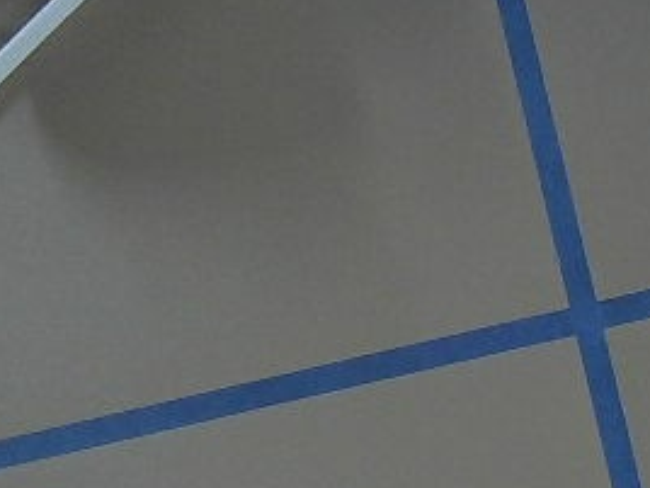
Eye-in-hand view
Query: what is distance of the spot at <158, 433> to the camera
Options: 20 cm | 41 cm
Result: 41 cm
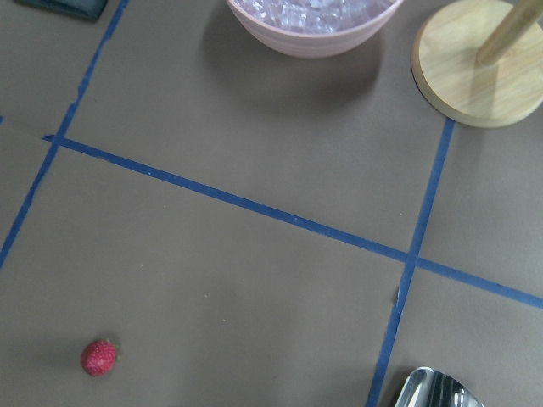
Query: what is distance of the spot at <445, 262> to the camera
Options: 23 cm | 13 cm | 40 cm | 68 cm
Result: 40 cm
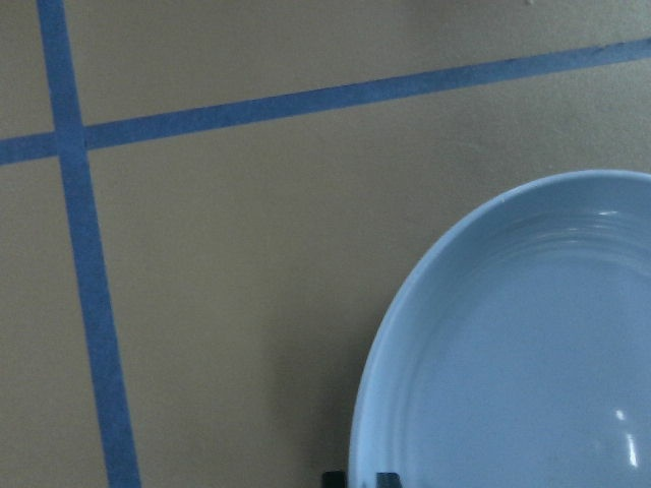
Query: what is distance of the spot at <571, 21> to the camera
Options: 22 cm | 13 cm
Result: 22 cm
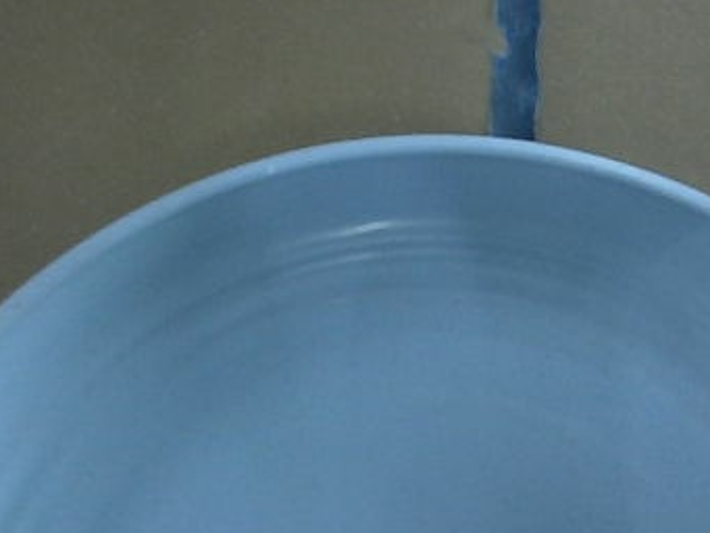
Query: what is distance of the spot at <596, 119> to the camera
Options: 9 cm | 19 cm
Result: 19 cm
